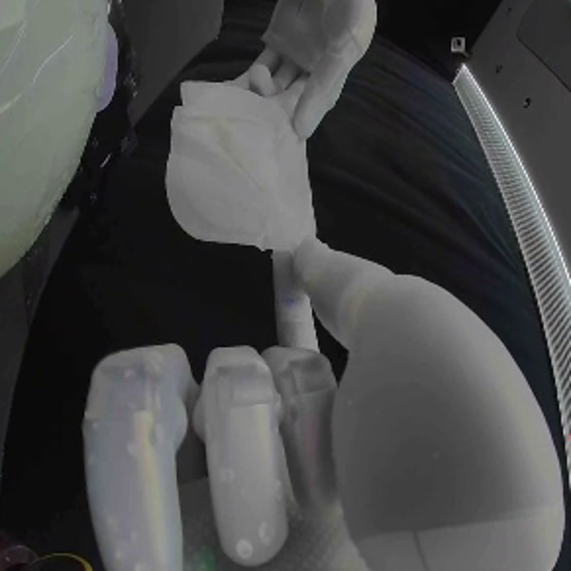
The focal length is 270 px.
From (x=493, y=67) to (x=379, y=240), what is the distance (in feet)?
6.684

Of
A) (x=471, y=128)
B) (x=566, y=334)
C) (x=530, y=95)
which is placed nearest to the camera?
(x=566, y=334)

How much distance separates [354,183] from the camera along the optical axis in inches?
36.62

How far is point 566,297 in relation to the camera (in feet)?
2.565

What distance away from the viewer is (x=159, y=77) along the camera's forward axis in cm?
39.9

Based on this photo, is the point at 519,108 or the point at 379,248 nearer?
the point at 379,248

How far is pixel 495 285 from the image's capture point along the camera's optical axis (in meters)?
0.926

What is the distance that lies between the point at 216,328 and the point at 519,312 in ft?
4.141

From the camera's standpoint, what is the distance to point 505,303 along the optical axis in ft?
2.937

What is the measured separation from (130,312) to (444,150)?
5.266 feet

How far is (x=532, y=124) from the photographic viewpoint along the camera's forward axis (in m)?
1.098

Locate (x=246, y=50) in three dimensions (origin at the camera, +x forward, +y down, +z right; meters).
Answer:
(1.202, -0.966, -0.249)

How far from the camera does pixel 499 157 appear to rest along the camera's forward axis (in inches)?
53.76

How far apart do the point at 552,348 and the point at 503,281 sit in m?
0.387

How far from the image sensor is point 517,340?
81.7 centimetres

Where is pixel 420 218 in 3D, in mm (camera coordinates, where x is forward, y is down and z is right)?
(957, -229, 532)

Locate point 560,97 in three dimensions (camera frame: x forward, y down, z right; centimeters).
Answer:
(87.2, -101.2, 154.2)

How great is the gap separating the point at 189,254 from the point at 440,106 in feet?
6.340

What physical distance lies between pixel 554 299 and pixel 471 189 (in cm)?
67.0

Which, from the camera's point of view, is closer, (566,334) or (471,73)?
(566,334)

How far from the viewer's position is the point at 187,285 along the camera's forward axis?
62.0 centimetres

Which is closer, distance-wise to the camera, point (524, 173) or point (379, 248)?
point (379, 248)

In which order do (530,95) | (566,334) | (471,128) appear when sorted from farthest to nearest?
(471,128) > (530,95) > (566,334)
